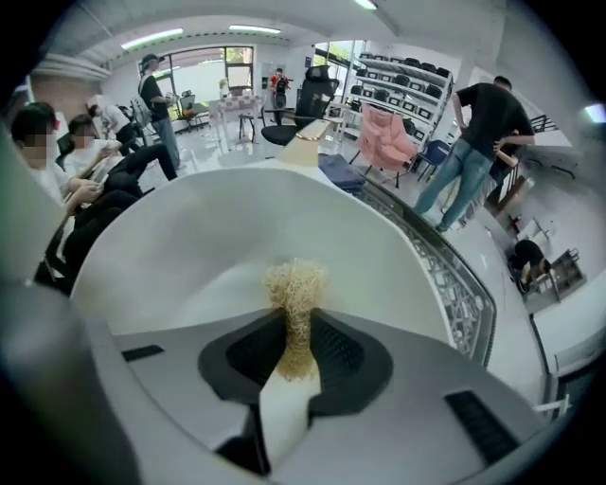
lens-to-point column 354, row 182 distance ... 0.29 meters.
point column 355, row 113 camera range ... 2.55 meters.
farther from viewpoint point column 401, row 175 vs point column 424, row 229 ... Point column 401, row 175.
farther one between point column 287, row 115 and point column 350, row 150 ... Point column 287, row 115.
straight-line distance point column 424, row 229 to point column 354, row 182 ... 0.19 meters.
